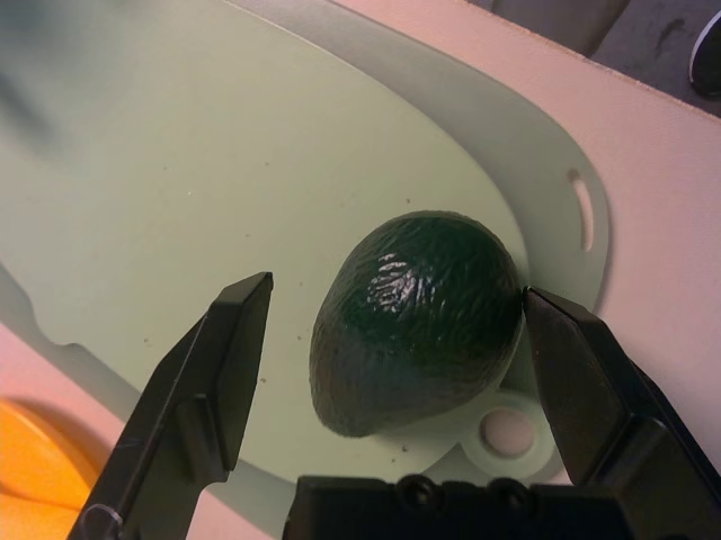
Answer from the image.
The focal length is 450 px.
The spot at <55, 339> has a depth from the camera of 24.8 centimeters.
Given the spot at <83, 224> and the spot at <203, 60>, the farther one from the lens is the spot at <83, 224>.
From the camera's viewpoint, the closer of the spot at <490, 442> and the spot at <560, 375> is the spot at <560, 375>.
